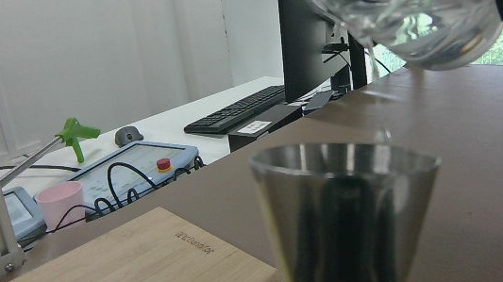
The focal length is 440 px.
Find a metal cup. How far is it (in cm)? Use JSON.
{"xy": [343, 207], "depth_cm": 14.3}
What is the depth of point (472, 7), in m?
0.147
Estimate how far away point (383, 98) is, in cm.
105.4
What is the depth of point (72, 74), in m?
2.431
